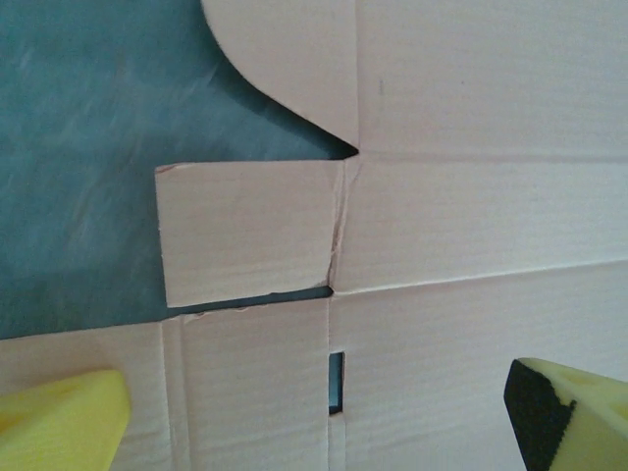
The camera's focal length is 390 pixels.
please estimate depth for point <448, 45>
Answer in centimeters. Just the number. 11.4
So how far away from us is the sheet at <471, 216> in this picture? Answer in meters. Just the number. 0.125
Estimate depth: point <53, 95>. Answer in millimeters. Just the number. 84
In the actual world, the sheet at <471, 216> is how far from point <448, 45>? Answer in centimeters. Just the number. 5.3
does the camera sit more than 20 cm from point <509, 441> no
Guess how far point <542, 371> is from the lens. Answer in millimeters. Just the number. 81
